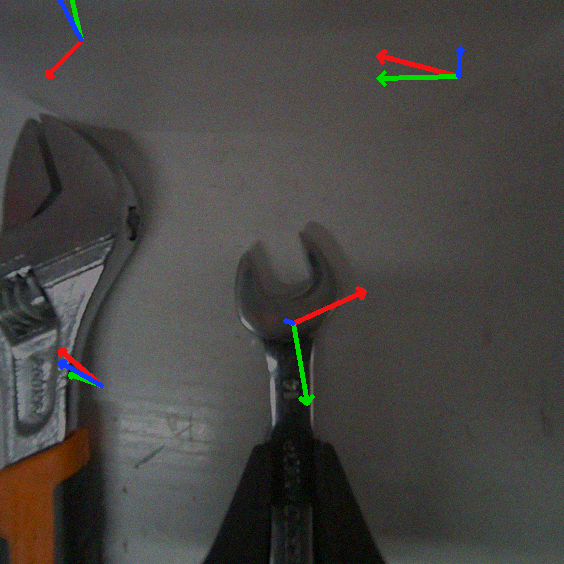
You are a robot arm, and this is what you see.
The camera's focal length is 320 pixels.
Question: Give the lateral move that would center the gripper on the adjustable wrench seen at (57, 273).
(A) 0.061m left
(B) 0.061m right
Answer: (A) 0.061m left

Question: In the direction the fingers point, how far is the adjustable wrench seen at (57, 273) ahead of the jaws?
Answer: 0.012m

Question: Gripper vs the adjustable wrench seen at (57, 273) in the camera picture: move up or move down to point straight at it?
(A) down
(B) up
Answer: (B) up

